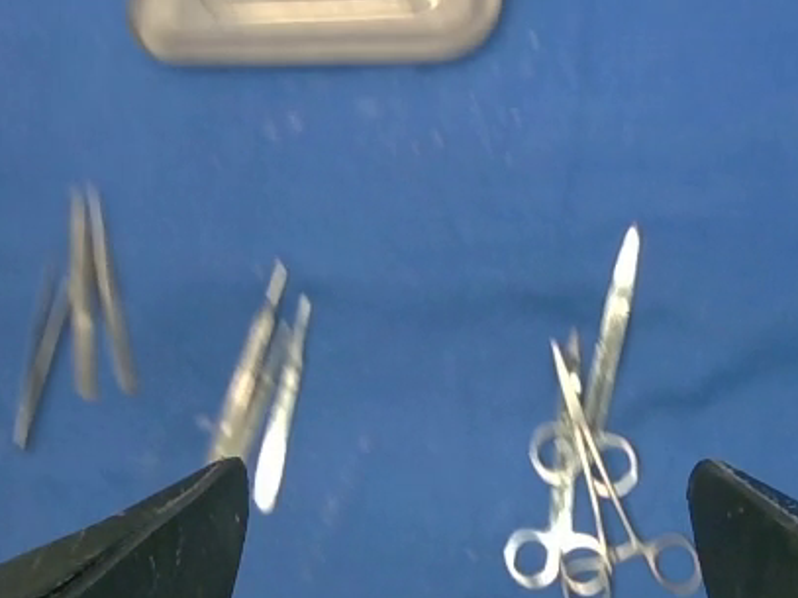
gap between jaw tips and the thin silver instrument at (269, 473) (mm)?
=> 326 mm
